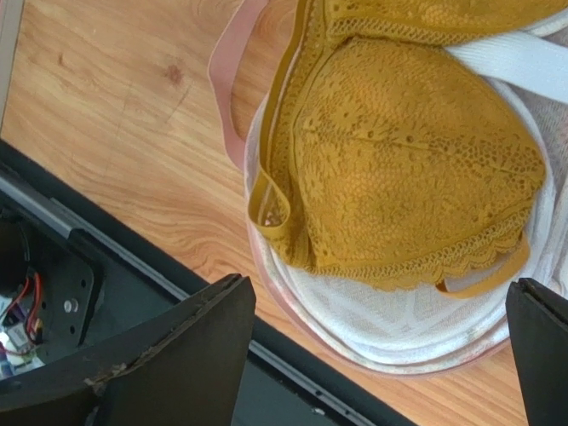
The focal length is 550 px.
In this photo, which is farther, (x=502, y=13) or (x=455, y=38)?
(x=455, y=38)

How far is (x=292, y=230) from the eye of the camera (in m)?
0.279

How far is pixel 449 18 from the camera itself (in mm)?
230

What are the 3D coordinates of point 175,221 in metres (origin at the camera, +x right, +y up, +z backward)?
(-0.072, -0.006, -0.393)

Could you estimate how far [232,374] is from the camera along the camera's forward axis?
0.139 metres

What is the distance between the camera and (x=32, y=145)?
19.71 inches

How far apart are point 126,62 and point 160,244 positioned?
13.4 cm

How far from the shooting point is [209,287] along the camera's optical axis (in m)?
0.137

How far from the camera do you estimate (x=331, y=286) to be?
0.286 metres

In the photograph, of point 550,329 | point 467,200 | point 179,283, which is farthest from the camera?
point 179,283

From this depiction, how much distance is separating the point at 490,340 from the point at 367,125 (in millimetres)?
108

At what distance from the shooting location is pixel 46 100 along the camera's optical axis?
486 millimetres

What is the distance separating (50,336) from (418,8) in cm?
38.9

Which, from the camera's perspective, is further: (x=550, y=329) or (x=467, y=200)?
(x=467, y=200)

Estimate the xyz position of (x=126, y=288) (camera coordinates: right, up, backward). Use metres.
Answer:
(-0.113, -0.055, -0.425)

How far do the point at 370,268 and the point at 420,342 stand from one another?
0.134 feet

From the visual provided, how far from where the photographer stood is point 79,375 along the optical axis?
88 millimetres

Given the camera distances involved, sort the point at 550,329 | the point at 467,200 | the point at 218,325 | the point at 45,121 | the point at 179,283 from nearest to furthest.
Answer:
the point at 550,329 < the point at 218,325 < the point at 467,200 < the point at 179,283 < the point at 45,121

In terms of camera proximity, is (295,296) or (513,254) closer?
(513,254)

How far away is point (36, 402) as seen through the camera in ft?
0.234

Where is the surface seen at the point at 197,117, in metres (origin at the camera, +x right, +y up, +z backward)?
(-0.055, 0.063, -0.379)

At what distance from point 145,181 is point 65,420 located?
0.352 meters

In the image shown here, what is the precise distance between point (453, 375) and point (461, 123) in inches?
5.17
